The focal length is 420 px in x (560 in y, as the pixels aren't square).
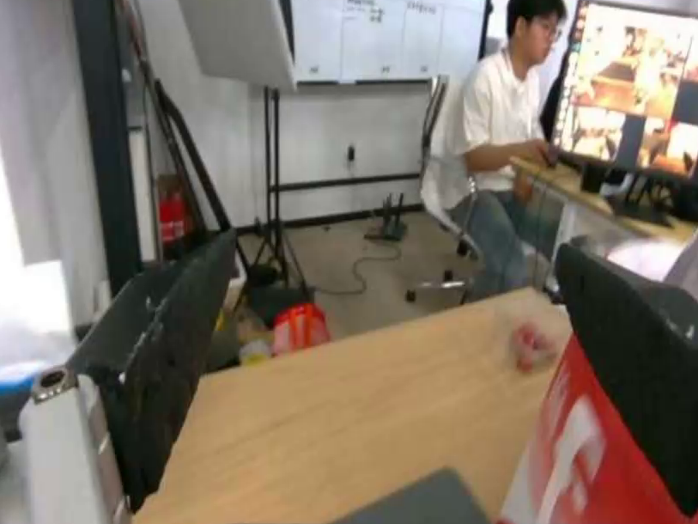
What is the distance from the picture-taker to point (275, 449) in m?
0.543

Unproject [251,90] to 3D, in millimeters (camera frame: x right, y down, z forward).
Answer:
(-617, -819, 2663)

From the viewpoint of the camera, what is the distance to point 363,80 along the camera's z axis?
2824mm

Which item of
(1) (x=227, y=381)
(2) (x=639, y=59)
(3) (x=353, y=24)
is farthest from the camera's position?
(3) (x=353, y=24)

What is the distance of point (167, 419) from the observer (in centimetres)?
9.2

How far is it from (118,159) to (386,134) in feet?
8.898

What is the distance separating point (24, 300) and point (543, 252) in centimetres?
189.2

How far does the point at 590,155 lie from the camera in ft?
4.339

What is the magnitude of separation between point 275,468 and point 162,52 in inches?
93.38

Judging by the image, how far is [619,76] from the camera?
1.272 m

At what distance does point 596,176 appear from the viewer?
1427mm

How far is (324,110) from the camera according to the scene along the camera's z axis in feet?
9.516

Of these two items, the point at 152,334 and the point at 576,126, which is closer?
the point at 152,334

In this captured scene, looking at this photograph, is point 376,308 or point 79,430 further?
point 376,308

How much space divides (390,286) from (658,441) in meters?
2.475

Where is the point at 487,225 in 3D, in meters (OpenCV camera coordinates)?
(0.642, -0.128, 1.911)

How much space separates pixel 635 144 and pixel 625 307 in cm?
148.2

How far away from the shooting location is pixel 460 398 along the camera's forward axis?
2.086ft

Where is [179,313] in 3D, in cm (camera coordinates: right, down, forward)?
(-3.9, 0.9, 9.7)

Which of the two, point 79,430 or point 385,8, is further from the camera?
point 385,8

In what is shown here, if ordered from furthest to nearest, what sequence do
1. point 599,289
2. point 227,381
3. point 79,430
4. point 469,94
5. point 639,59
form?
point 469,94
point 639,59
point 227,381
point 599,289
point 79,430

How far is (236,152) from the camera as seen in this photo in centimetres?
274.0

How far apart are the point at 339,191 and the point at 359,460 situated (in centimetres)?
266.1
